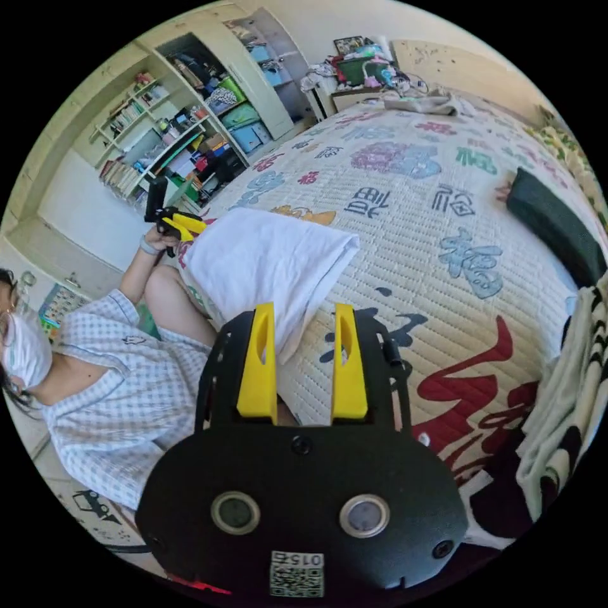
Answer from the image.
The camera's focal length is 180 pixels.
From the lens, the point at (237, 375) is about 2.8 inches away.
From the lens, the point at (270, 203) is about 14.7 inches away.
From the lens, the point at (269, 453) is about 1.6 inches away.
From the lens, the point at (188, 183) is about 47.3 inches away.
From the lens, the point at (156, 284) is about 19.8 inches away.
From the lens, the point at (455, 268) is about 6.5 inches away.
